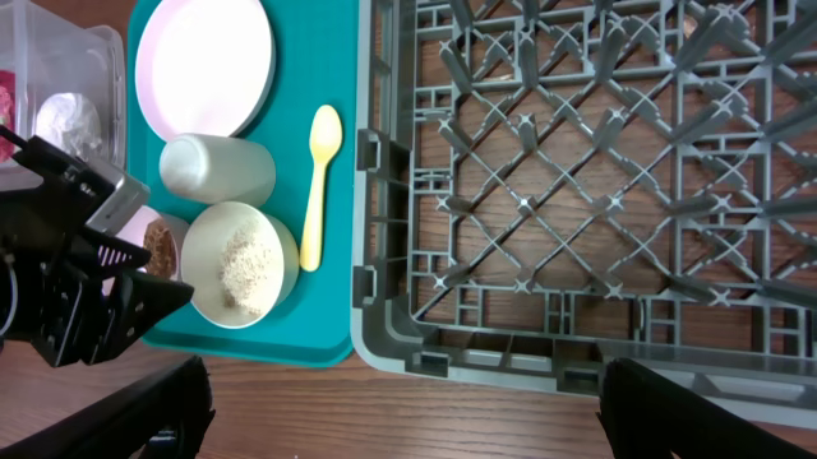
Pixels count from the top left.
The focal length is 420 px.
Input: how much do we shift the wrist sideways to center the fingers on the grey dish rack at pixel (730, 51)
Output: 23.1 cm to the right
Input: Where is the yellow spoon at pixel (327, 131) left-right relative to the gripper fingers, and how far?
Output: 7.6 cm to the left
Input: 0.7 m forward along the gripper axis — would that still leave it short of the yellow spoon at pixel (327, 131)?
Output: No
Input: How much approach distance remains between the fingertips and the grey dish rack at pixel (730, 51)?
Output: Roughly 24.9 cm
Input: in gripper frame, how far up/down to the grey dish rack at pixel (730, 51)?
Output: 6.4 cm up
